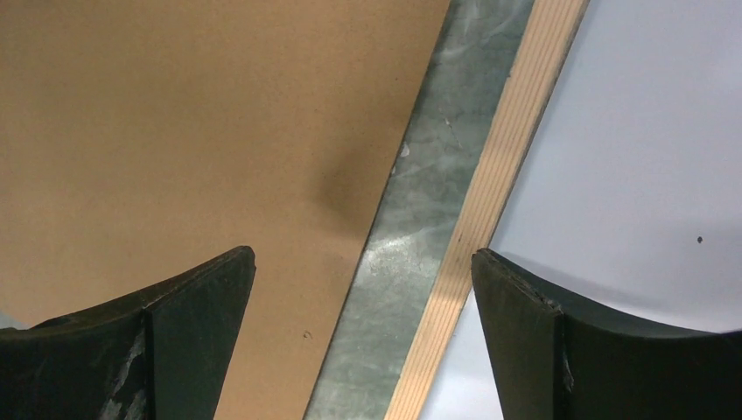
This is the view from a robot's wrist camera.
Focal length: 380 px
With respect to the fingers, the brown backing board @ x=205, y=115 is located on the left.
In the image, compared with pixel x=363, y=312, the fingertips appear higher.
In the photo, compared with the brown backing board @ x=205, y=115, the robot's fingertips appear lower.
